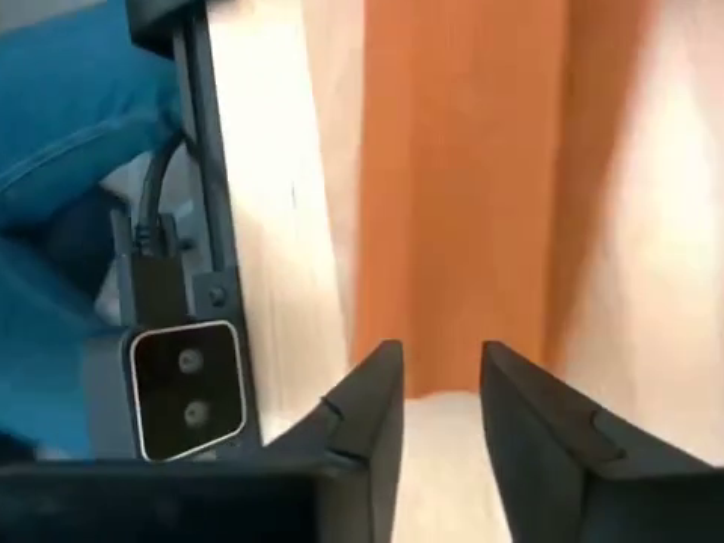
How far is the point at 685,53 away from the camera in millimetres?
125

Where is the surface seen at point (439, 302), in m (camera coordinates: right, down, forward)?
(0.025, 0.010, 0.158)

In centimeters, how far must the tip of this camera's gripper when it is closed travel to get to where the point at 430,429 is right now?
6.8

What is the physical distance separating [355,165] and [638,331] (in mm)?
105

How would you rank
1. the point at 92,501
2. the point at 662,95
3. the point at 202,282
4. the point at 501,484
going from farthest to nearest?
the point at 202,282 > the point at 662,95 > the point at 501,484 > the point at 92,501

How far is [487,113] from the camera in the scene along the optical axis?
14.7 centimetres

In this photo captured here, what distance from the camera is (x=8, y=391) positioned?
23.38 inches

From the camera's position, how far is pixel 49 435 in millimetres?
570

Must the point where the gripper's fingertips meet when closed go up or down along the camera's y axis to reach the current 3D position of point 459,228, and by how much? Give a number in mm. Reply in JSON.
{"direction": "up", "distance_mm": 33}

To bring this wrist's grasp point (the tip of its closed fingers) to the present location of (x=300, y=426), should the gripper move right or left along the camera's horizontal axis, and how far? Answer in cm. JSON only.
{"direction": "left", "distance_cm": 2.7}

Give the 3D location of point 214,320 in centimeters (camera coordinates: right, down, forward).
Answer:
(-5.3, 1.8, 18.4)

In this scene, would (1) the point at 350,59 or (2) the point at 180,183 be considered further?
(2) the point at 180,183

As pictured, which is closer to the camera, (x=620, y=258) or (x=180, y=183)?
(x=620, y=258)

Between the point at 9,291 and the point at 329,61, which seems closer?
the point at 329,61

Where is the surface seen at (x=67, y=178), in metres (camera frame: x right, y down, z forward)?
(-0.371, -0.117, 0.648)

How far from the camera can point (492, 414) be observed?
0.303ft

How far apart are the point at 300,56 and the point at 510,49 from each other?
77mm

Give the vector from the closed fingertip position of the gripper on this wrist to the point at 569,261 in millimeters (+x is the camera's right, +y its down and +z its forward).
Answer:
(42, -22, 31)

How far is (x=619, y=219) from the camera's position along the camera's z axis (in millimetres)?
135

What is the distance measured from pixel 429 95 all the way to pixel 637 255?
7.9 cm

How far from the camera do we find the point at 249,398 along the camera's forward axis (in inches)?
7.66

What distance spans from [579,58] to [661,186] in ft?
0.14

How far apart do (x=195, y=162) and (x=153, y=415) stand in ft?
0.34

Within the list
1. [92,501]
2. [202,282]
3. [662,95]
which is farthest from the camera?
[202,282]

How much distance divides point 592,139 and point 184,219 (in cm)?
15.9

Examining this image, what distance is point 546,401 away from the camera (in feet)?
0.24

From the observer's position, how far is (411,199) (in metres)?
0.16
